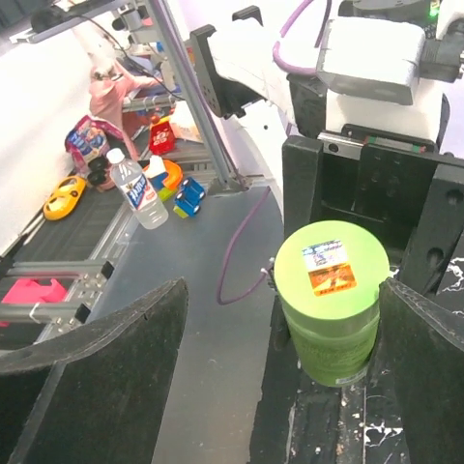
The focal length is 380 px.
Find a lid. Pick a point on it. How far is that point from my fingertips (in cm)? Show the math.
Where the fingertips would meet: at (281, 286), depth ≈ 14.9 cm
Lid: at (331, 265), depth ≈ 16.1 cm
Ahead = object depth − fingertip depth = 16.1 − 14.9 = 1.2 cm
Right of the fingertips ≈ 2.1 cm
Down from the fingertips ≈ -0.7 cm
Distance = √(ahead² + right² + down²) = √(1.2² + 2.1² + (-0.7)²) = 2.5 cm
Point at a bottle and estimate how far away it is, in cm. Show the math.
Location: (151, 213)
Opposite edges: (112, 150), (159, 224)
Apparent span = √((159 − 112)² + (224 − 150)²) = 88 px
True span ≈ 19.5 cm
Distance from the camera = focal length × true span / apparent span = 380 × 19.5 / 88 = 84.2 cm
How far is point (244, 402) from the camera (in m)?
0.563
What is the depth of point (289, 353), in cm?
60.2
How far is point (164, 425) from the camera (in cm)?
56.4
